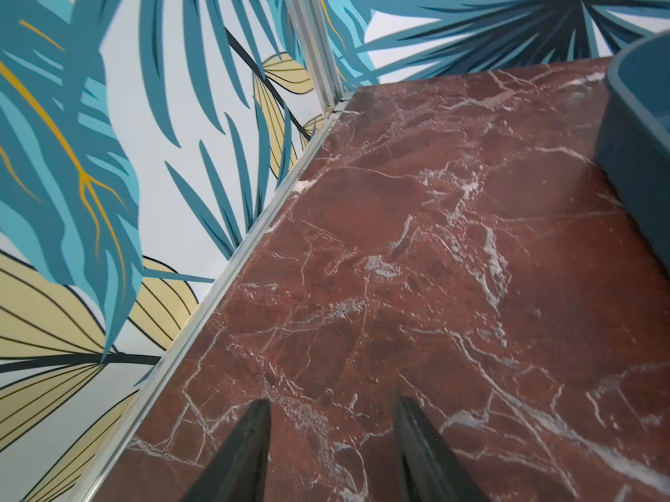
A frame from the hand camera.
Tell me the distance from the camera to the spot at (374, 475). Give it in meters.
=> 0.160 m
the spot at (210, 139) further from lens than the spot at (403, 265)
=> yes
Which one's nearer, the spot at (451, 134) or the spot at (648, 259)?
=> the spot at (648, 259)
